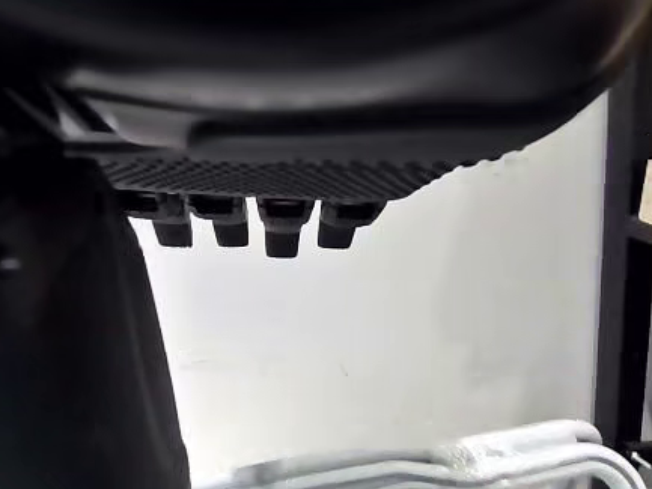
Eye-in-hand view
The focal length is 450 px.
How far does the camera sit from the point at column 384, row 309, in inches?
23.8
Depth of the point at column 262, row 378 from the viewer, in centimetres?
61.0
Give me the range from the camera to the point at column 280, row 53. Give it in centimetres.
4.8
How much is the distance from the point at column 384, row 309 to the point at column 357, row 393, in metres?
0.128
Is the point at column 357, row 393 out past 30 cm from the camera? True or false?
True.
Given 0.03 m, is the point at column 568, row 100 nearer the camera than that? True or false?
False.
